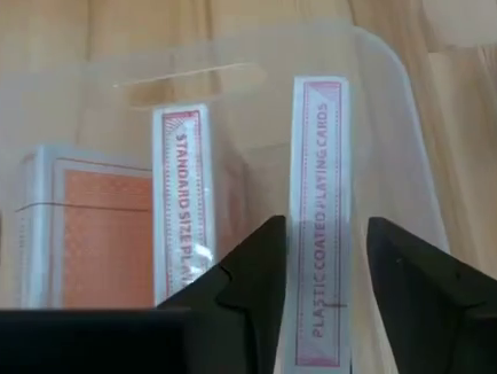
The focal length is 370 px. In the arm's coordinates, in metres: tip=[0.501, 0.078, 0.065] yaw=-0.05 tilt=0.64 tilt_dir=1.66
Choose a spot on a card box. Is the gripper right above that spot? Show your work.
Card box: pixel (320, 192)
Spot straight below the gripper: (330, 235)
Error right in the image: about -0.004 m
Error up in the image: about 0.012 m
Image right, in the arm's axes = (cos(yaw), sin(yaw)) = (cos(-0.05), sin(-0.05)) = (0.999, -0.050)
Image up, in the arm's axes = (-sin(yaw), cos(yaw)) = (0.050, 0.999)
Move = error right * image right + error up * image up = -0.004 * (0.999, -0.050) + 0.012 * (0.050, 0.999) = (-0.003, 0.012) m
Goal = tip + move = (0.501, 0.078) + (-0.003, 0.012) = (0.498, 0.090) m
Distance to move = sqrt((-0.003)^2 + 0.012^2) = 0.012 m
Lined up (within 0.02 m)? 0.012 < 0.02, so yes
